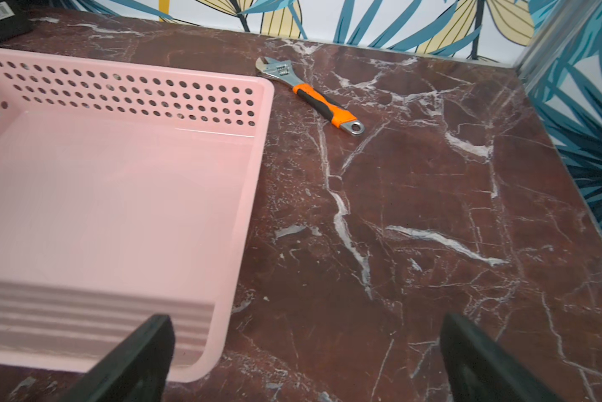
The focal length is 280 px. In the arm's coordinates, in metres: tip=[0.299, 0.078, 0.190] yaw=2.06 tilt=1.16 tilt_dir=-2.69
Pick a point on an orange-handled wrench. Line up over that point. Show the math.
Orange-handled wrench: at (311, 96)
Where the gripper would land: (289, 381)
Error right in the picture ≈ 0.018 m
Error up in the picture ≈ 0.310 m
Picture right, in the arm's axes = (cos(yaw), sin(yaw)) = (cos(2.06), sin(2.06)) = (-0.470, 0.883)
Picture up, in the arm's axes = (-sin(yaw), cos(yaw)) = (-0.883, -0.470)
Move = error right × picture right + error up × picture up = 0.018 × (-0.470, 0.883) + 0.310 × (-0.883, -0.470) = (-0.282, -0.130) m
Target = tip + move = (0.299, 0.078) + (-0.282, -0.130) = (0.017, -0.052) m
Distance to move = √((-0.282)² + (-0.130)²) = 0.311 m
Lined up already (within 0.02 m)? 0.311 ≥ 0.02, so no
